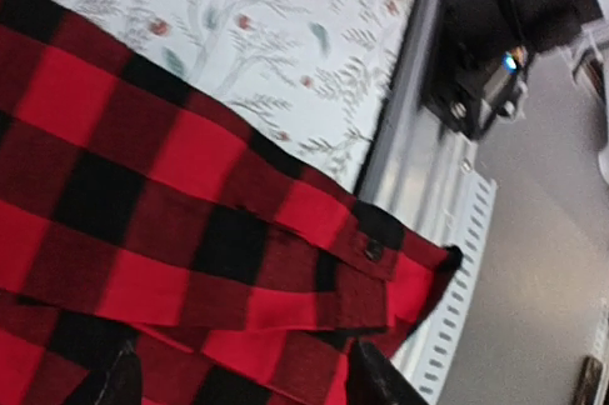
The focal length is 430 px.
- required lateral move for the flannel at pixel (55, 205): Left.
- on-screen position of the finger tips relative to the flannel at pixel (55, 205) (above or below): Below.
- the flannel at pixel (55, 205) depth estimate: 18.7 centimeters.
